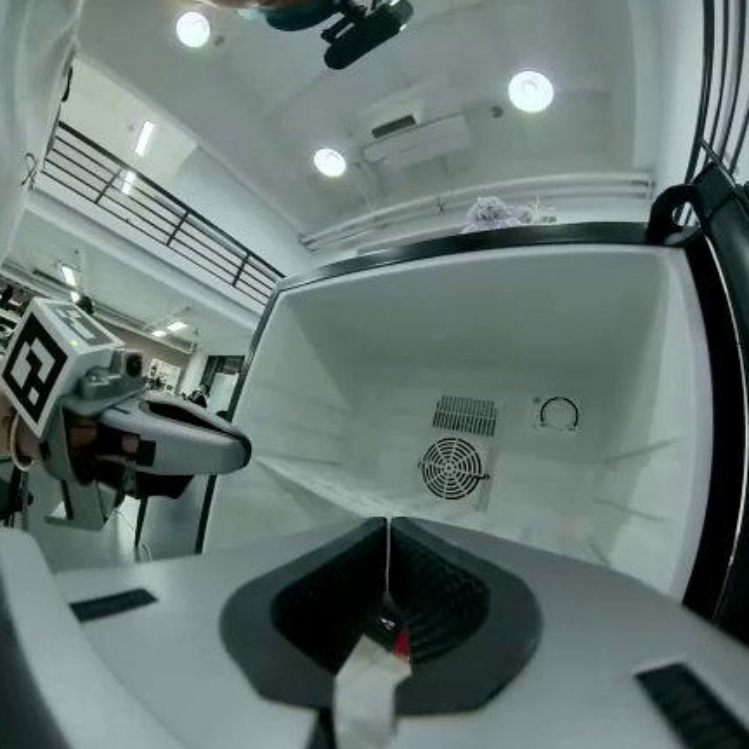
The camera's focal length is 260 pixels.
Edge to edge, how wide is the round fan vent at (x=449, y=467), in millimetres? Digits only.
80
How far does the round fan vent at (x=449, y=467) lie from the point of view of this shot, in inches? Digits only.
13.1
